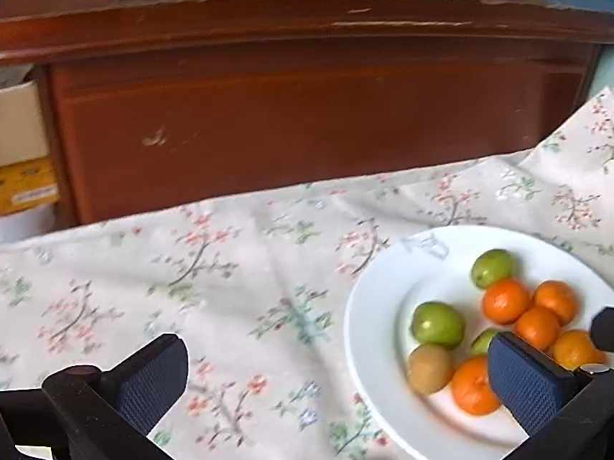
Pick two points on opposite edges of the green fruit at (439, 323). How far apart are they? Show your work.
Actual size ≈ 3.1 cm
Endpoints: (411, 319), (464, 328)
Size in the image = √((464 - 411)² + (328 - 319)²) = 54 px
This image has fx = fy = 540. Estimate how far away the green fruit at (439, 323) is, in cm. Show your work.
Distance from the camera = focal length · actual size / size in the image = 540 · 3.1 / 54 = 31.0 cm
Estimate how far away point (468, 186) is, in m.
0.447
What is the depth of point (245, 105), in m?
0.345
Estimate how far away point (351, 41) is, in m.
0.339
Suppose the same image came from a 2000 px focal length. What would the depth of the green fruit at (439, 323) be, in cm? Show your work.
Distance from the camera = focal length · actual size / size in the image = 2000 · 3.1 / 54 = 114.8 cm
